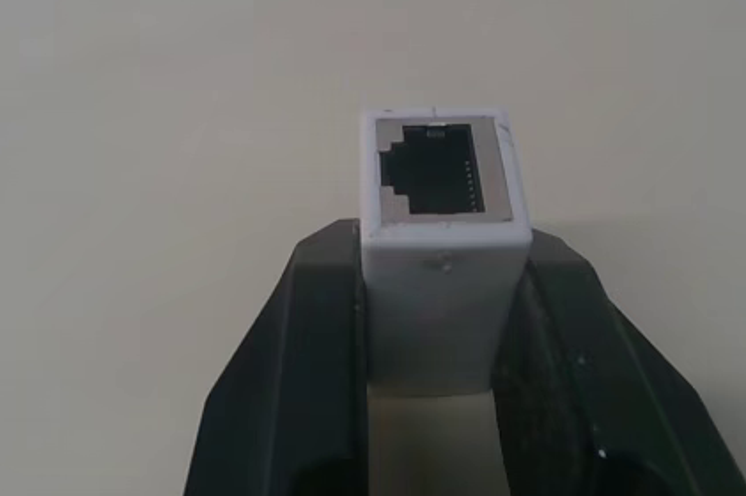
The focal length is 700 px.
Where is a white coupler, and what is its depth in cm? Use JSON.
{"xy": [445, 229], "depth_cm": 7.3}
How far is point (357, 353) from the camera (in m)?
0.066
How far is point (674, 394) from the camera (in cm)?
6.4
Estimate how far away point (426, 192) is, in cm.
7.8
